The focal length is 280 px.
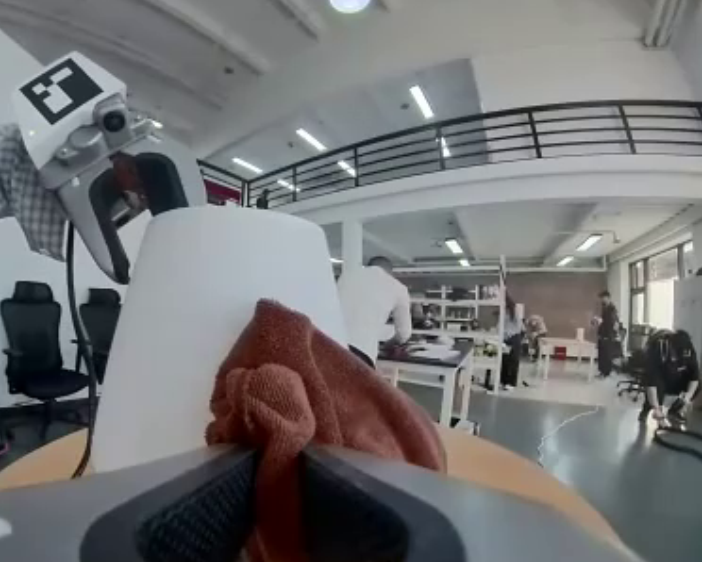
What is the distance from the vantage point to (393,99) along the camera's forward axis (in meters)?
4.704

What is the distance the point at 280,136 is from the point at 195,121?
6.174 feet

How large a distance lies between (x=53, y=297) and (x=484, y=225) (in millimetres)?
4839

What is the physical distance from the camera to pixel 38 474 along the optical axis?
0.218m

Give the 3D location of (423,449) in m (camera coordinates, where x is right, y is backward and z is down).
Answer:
(0.035, -0.114, 0.072)

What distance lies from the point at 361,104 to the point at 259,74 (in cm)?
189.5

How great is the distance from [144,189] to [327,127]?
5.974m

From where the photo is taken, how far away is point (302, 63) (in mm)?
4310

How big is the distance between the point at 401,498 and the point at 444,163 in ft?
13.562

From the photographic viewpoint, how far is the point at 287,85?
4.595 meters

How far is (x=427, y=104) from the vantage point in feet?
15.200

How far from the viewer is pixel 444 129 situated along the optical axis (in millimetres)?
3951

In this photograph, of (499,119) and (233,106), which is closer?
(499,119)

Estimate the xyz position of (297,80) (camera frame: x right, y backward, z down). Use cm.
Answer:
(-79.4, -451.7, -360.3)

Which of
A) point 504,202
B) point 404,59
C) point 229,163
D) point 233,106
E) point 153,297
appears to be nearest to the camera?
point 153,297

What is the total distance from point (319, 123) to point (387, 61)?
179.0 centimetres

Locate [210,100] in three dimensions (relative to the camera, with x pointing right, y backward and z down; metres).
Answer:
(-2.596, -4.744, -3.683)

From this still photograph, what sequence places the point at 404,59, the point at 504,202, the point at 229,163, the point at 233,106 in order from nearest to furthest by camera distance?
the point at 504,202 → the point at 404,59 → the point at 233,106 → the point at 229,163

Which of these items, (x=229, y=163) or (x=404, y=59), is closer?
(x=404, y=59)

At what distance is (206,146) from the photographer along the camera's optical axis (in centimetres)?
545.9

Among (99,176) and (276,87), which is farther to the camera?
(276,87)

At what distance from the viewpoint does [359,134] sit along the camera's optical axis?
5.523 meters

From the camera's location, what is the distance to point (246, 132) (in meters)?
5.224
